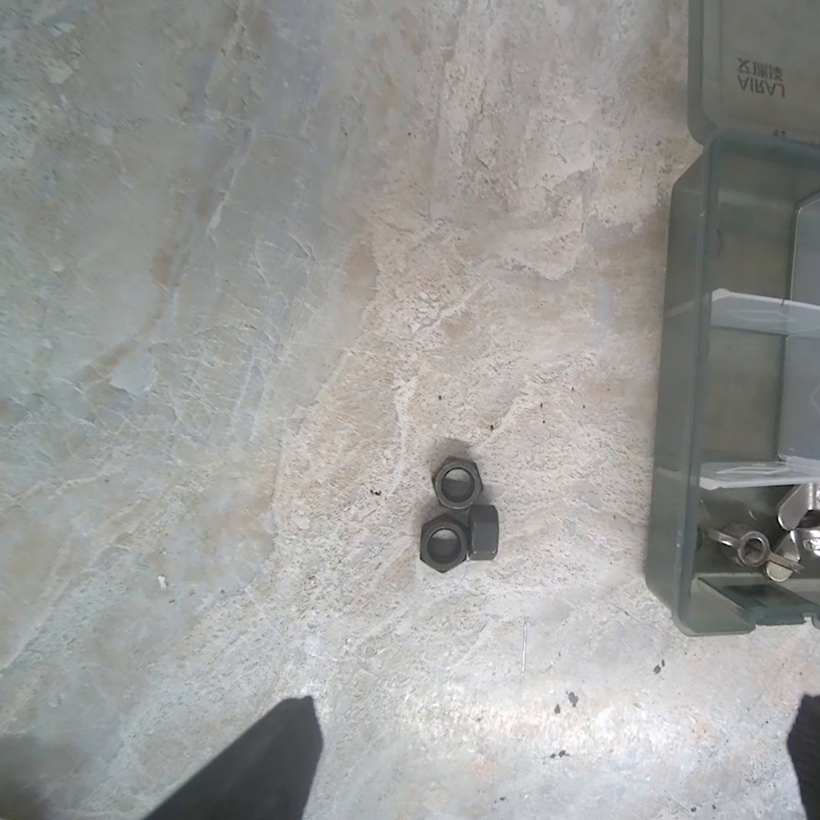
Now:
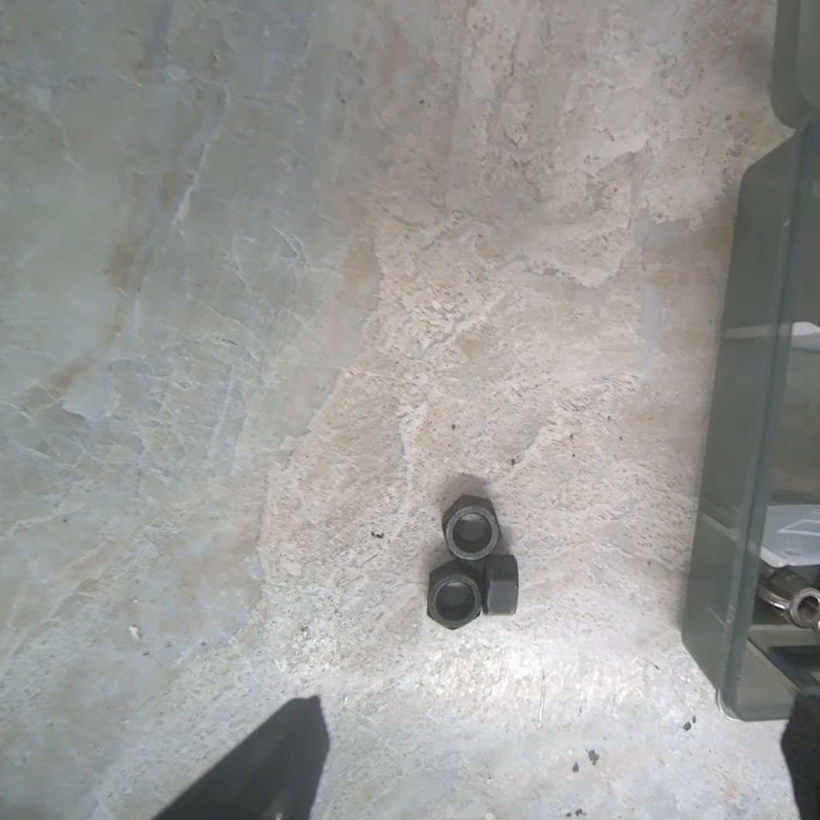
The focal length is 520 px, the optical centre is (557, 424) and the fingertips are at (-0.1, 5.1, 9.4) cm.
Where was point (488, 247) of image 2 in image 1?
[466, 247]
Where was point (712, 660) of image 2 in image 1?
[668, 587]
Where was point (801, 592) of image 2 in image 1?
[747, 534]
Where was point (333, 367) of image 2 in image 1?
[337, 348]
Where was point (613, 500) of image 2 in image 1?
[579, 461]
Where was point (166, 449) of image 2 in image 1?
[195, 418]
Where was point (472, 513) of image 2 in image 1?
[458, 469]
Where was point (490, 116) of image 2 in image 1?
[465, 144]
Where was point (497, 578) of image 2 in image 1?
[480, 521]
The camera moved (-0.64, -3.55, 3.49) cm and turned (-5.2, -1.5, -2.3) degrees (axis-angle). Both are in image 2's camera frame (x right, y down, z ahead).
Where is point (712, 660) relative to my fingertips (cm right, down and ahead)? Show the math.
Match in image 1: (668, 587)
Lens distortion: small
With the camera's turn undone = (668, 587) rotated by (5.2, 1.5, 2.3) degrees = (674, 542)
Shift in y = 542 - 660 = -118 px
Pixels from centre = 542 - 424 = 118 px
Depth = (focal length × move down - pixels from centre × move ahead) / shift = (520 × (-3.55) - 118 × 3.49) / (-118) = (-1846 - 411.82) / (-118) = -2257.82 / (-118) = 19.1 cm
Right of the camera ≈ 5.7 cm
Down from the camera ≈ 8.1 cm
From the fingertips = (right, down, depth) - fingertips = (5.7, 8.1, 19.1) - (-0.1, 5.1, 9.4) = (5.8, 3.0, 9.7) cm
If I closed now, would that point be between the fingertips? no
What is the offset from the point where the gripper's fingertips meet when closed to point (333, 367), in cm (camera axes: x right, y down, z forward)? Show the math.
Match in image 1: (337, 348)
Lens distortion: small
With the camera's turn undone = (337, 348) rotated by (5.2, 1.5, 2.3) degrees = (353, 291)
Shift in y = 291 - 367 = -76 px
Pixels from centre = 291 - 424 = -133 px
Depth = (focal length × move down - pixels from centre × move ahead) / shift = (520 × (-3.55) - (-133) × 3.49) / (-76) = (-1846 - (-464.17)) / (-76) = -1381.83 / (-76) = 18.2 cm
Right of the camera = (x - centre x) × depth / focal length = (333 - 557) × 18.2 / 520 = -7.8 cm
Down from the camera = (y - centre y) × depth / focal length = (367 - 424) × 18.2 / 520 = -2.0 cm
From the fingertips = (right, down, depth) - fingertips = (-7.8, -2.0, 18.2) - (-0.1, 5.1, 9.4) = (-7.7, -7.1, 8.8) cm
If I closed now, would that point be between the fingertips? no
